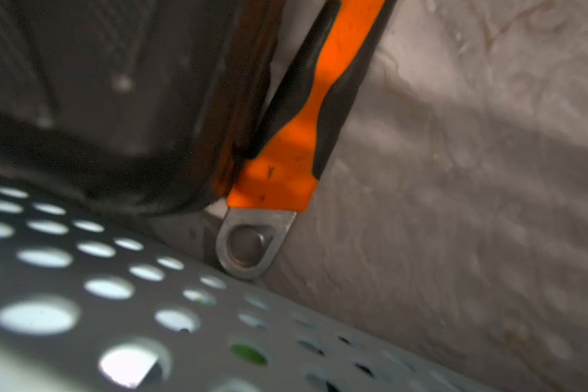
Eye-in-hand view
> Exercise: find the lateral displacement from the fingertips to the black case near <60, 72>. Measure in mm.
left: 34 mm
